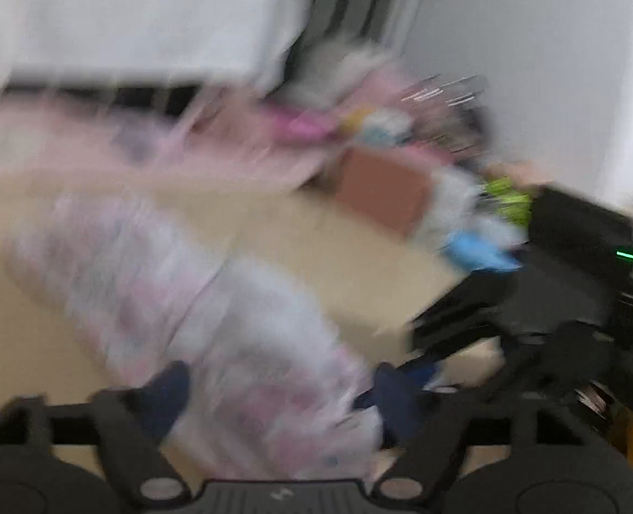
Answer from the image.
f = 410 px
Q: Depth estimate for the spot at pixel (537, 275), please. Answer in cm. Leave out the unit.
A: 24.4
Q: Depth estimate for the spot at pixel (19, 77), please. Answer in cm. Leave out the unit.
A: 57.3
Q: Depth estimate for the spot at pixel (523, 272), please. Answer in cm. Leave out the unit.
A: 25.1
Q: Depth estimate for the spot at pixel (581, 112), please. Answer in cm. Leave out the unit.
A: 101.2
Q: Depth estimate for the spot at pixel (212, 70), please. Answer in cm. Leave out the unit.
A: 77.3
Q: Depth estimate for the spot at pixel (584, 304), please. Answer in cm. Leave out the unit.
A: 21.1
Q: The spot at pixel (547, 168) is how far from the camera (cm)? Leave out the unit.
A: 109.8
